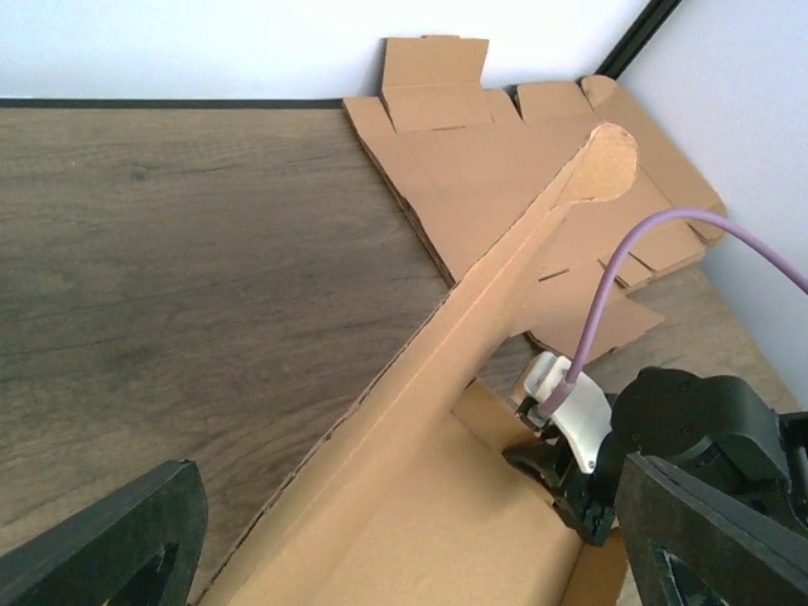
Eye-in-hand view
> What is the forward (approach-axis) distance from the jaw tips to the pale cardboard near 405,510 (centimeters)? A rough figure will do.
23 cm
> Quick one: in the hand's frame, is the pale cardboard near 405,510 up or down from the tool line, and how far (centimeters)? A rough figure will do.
25 cm down
